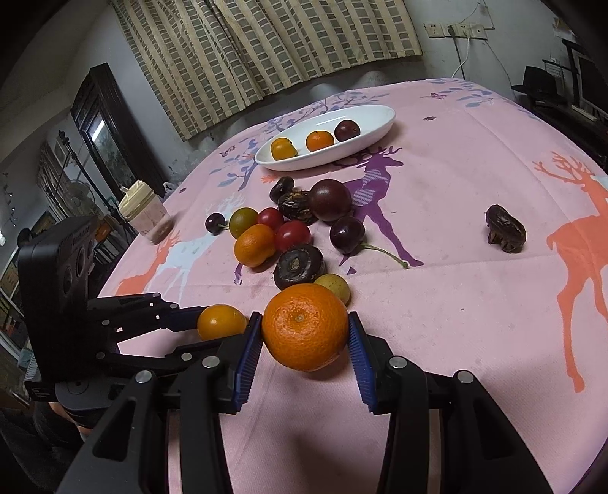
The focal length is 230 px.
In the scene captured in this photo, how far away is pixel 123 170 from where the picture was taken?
1.266m

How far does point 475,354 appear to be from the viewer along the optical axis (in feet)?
0.309

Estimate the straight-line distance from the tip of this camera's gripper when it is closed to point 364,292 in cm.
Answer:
4.9

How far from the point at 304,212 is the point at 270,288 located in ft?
0.270

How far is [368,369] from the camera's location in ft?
0.249

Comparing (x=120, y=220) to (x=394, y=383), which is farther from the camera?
(x=120, y=220)

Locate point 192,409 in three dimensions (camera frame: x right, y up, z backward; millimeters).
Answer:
(-33, -44, -52)

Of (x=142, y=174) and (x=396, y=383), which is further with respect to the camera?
(x=142, y=174)

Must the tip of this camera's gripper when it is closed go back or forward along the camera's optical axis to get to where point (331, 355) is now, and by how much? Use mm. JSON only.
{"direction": "back", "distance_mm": 29}

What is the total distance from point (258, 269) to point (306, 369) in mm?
132

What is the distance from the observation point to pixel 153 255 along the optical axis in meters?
0.372

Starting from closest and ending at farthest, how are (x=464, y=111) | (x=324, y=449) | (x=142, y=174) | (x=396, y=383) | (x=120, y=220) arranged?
(x=396, y=383)
(x=324, y=449)
(x=464, y=111)
(x=142, y=174)
(x=120, y=220)

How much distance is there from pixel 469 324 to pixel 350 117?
1.448ft

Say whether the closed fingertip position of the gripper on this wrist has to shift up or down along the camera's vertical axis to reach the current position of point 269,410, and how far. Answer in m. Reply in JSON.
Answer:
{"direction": "down", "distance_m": 0.055}

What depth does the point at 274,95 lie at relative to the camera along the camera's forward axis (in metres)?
1.006

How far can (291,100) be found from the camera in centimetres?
101.7

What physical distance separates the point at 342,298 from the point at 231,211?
250 mm

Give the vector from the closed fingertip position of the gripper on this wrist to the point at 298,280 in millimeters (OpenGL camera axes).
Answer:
(-6, 21, -38)

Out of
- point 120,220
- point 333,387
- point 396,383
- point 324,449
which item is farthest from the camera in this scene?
point 120,220

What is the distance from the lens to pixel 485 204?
0.511 feet

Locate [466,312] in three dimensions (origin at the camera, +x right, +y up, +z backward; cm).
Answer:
(9.5, -3.2, -11.3)

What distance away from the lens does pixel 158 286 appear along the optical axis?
283 millimetres

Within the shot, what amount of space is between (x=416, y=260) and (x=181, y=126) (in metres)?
1.520

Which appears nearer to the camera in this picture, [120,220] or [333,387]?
[333,387]

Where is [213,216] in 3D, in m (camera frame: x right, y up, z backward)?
(-0.126, 0.059, -0.303)

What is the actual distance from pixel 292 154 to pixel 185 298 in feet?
0.866

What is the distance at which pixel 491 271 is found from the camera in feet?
0.392
